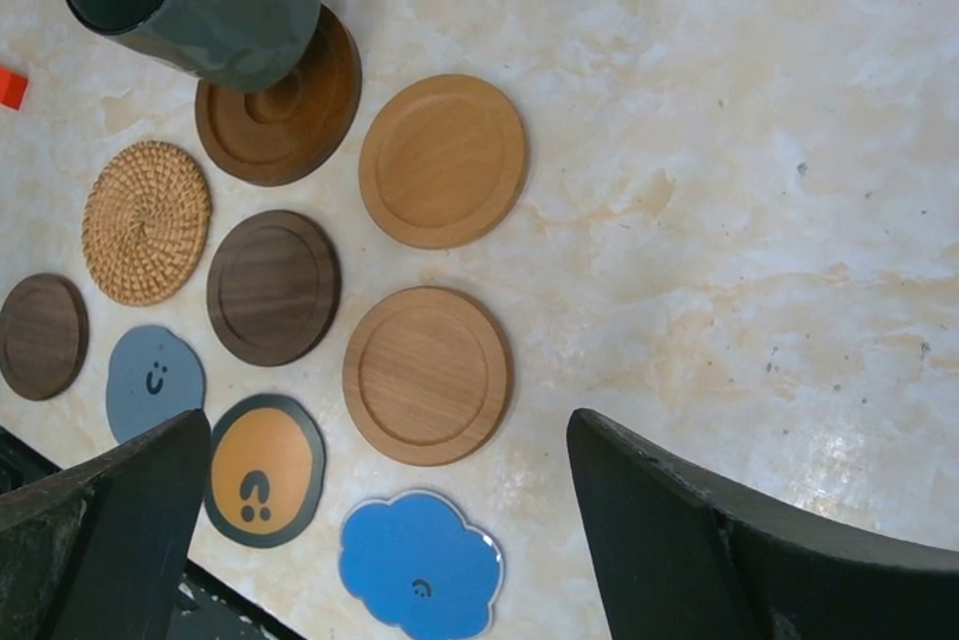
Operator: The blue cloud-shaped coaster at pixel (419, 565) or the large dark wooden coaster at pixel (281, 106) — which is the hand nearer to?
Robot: blue cloud-shaped coaster
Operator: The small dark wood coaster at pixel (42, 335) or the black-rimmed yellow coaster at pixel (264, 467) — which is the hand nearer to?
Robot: black-rimmed yellow coaster
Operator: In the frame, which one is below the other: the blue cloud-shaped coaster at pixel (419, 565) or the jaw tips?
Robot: the blue cloud-shaped coaster at pixel (419, 565)
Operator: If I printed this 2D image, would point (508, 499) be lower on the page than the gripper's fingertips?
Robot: yes
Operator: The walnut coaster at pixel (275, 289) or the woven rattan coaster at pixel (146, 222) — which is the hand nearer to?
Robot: walnut coaster
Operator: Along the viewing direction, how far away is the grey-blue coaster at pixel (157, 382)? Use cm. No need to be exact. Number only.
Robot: 38
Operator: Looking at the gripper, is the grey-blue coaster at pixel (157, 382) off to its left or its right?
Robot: left
